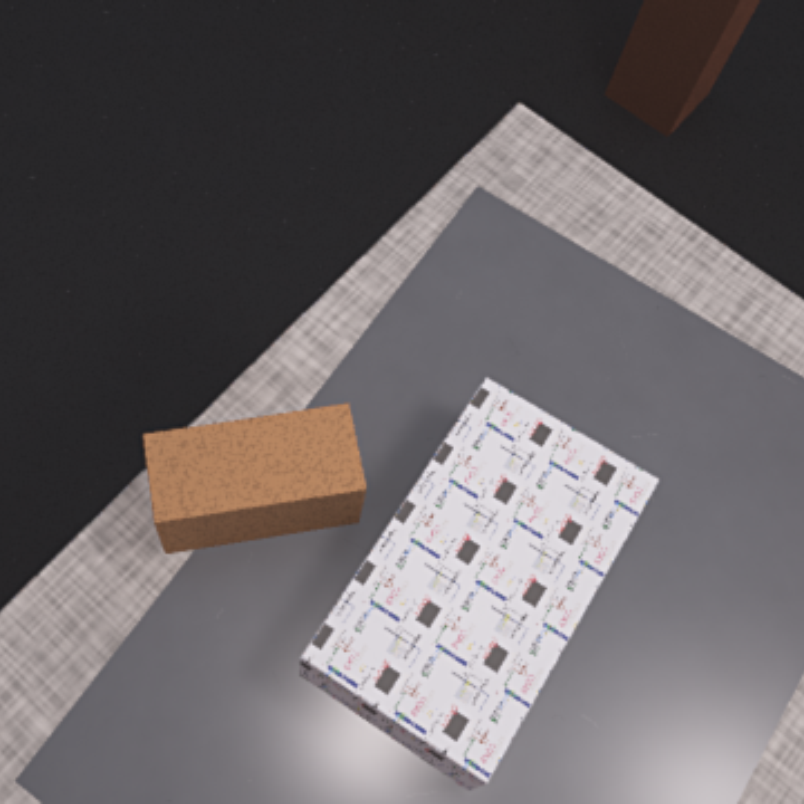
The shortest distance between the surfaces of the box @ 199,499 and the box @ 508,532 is 2.4 cm.
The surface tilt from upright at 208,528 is 0 degrees.
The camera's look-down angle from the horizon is 66 degrees.
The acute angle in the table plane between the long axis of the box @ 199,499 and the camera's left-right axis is 12 degrees.
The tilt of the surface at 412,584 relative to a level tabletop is 0 degrees.
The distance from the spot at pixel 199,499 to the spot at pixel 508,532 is 20.7 cm.
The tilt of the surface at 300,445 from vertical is 90 degrees.
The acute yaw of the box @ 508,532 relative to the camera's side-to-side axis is 58 degrees.
